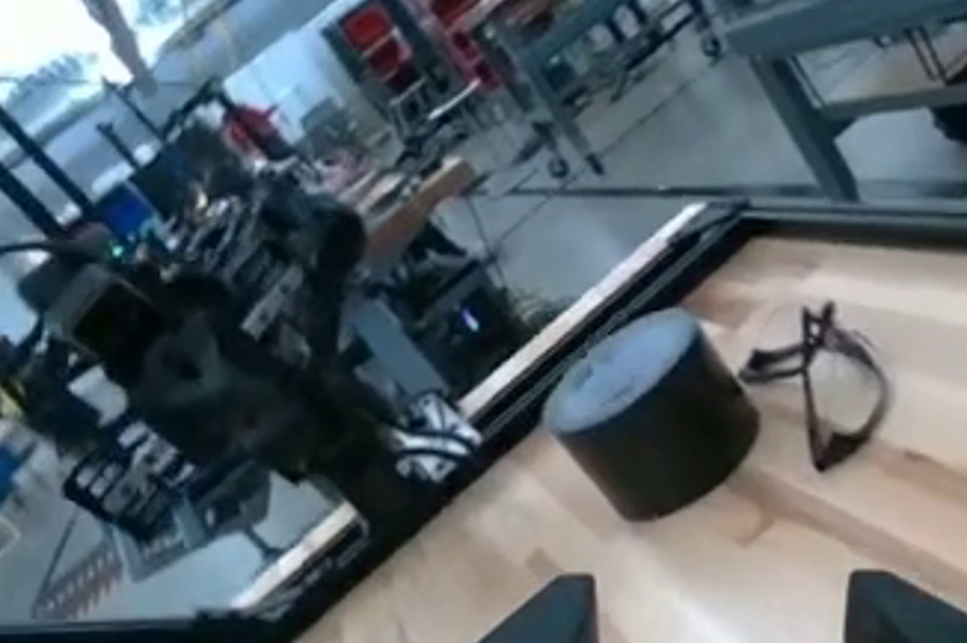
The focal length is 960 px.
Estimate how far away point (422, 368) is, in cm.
236.5
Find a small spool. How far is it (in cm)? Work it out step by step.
Position in the image: (651, 419)
Edge pixels: (581, 469), (726, 365)
Size in pixels = √((726 - 581)² + (469 - 365)²) = 178 px
Real size ≈ 10.0 cm
Distance = focal length × real size / size in pixels = 960 × 10.0 / 178 = 53.9 cm
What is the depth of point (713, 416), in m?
0.533
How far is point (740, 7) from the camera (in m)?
2.055
